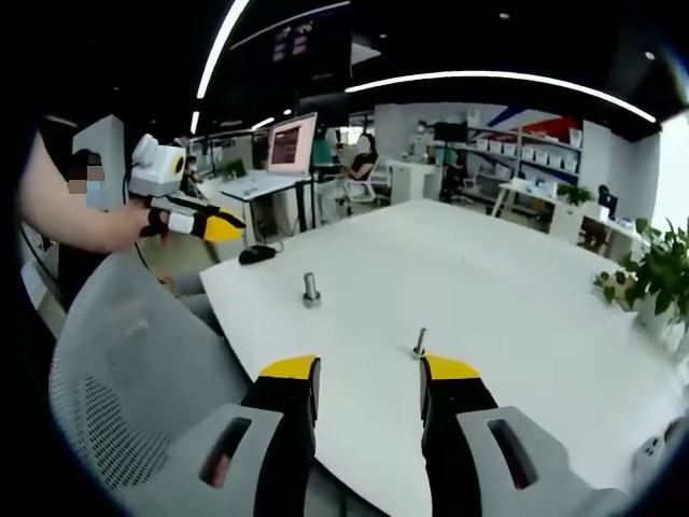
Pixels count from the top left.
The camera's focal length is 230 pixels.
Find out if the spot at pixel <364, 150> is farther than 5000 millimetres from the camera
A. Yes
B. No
B
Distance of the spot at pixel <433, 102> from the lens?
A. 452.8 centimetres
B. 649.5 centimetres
A
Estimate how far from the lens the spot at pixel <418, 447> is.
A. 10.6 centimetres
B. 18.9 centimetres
B
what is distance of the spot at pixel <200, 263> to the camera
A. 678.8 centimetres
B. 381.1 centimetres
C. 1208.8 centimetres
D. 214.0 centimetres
D
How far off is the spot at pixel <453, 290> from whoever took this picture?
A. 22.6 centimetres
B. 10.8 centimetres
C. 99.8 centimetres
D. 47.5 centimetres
D
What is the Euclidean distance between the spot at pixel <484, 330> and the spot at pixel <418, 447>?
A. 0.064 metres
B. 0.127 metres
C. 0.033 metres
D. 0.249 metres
D
